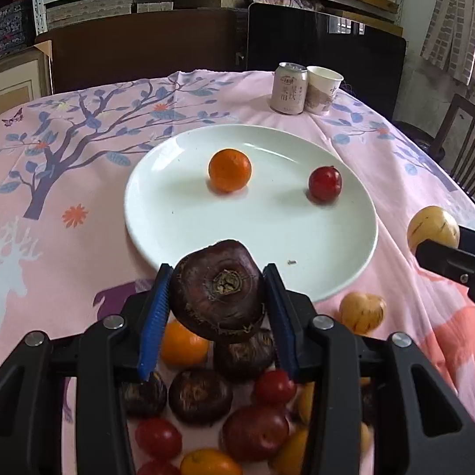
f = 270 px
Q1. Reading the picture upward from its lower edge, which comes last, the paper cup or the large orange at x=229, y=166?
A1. The paper cup.

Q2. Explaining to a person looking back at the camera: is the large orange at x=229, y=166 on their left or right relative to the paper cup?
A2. Right.

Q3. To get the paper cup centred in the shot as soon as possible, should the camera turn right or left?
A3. Right.

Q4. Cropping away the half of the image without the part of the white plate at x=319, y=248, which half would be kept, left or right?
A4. Right.

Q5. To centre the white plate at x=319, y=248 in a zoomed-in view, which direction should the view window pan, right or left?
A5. Right.

